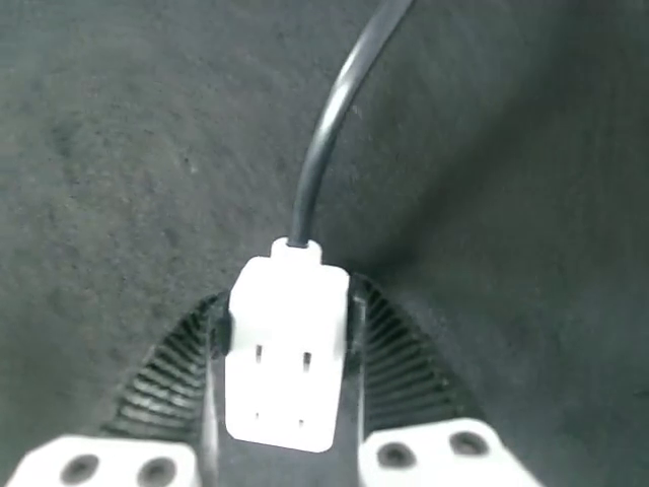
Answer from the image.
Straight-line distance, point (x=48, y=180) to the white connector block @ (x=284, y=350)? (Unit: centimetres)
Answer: 11.7
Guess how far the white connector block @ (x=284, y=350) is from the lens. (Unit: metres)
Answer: 0.120
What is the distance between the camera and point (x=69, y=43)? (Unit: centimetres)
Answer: 16.1
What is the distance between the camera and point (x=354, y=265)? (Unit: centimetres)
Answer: 14.1
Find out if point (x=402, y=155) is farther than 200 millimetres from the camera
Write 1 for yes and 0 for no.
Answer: 0
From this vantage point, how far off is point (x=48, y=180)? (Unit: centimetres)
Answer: 17.2
